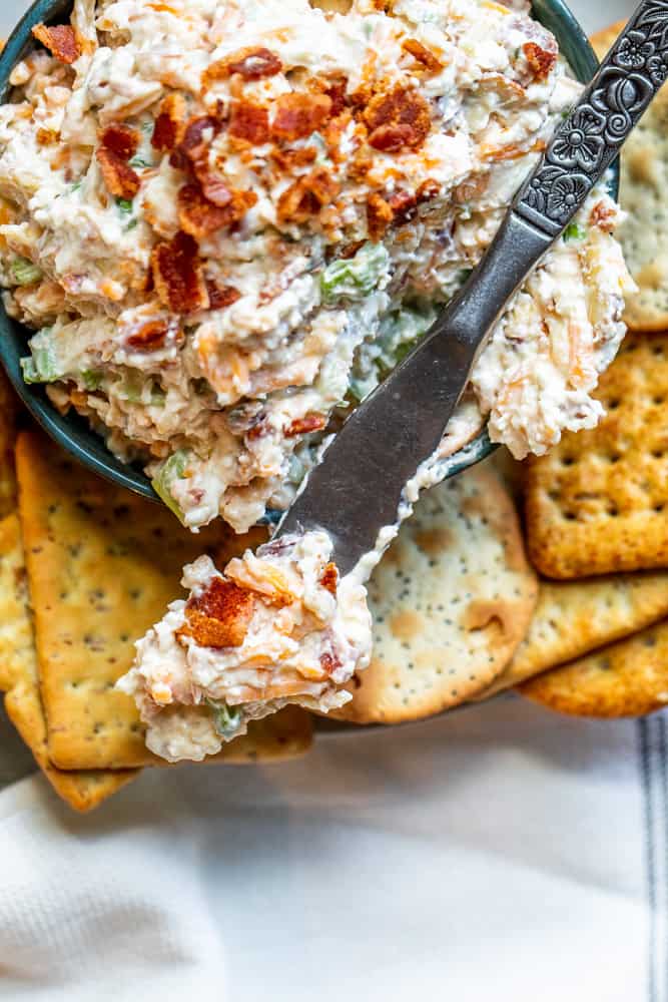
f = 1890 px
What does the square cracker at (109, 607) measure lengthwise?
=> 7 centimetres
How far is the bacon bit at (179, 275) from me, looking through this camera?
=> 29 centimetres
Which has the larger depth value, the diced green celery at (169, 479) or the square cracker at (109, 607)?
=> the square cracker
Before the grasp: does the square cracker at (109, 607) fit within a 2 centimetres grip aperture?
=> no
